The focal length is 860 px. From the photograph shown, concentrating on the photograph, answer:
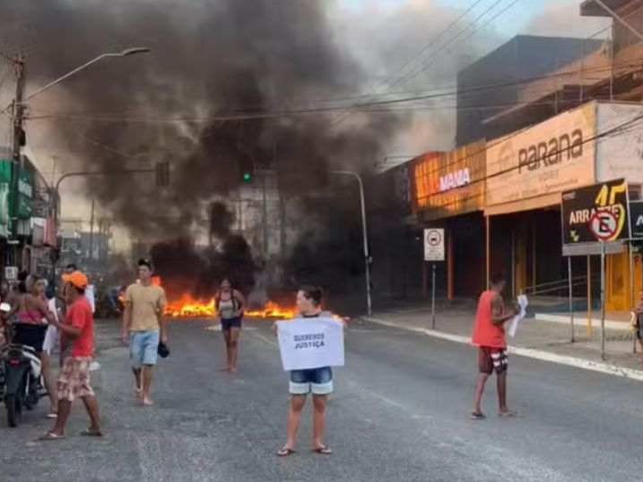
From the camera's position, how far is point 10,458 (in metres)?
6.40

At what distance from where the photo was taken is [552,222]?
3007cm

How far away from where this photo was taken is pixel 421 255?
4203 cm

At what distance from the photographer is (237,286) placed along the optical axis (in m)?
34.9

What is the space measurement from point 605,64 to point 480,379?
28.0m

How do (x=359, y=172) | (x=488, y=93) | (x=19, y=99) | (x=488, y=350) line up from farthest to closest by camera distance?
1. (x=488, y=93)
2. (x=359, y=172)
3. (x=19, y=99)
4. (x=488, y=350)

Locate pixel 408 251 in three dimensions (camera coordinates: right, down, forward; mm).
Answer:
(4296, 508, 42480)

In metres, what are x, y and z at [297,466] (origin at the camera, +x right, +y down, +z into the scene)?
(-0.17, 1.62, 6.15)

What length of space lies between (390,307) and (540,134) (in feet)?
40.1

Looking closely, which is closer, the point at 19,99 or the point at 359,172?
the point at 19,99

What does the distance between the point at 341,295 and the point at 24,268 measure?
13874 millimetres

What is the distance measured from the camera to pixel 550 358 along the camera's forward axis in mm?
15246

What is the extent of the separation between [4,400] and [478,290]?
2936cm

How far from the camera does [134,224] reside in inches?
1340

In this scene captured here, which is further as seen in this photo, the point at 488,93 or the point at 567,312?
the point at 488,93

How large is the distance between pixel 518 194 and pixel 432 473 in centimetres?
2115

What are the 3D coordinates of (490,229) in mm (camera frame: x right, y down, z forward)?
(6589, -435, 33624)

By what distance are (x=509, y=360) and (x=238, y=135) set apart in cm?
1805

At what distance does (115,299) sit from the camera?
2853 cm

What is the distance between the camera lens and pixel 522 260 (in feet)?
104

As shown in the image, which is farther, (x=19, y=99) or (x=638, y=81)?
(x=638, y=81)

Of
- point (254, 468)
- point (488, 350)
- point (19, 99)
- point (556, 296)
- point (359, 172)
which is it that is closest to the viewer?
point (254, 468)

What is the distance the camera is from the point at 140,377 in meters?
10.1
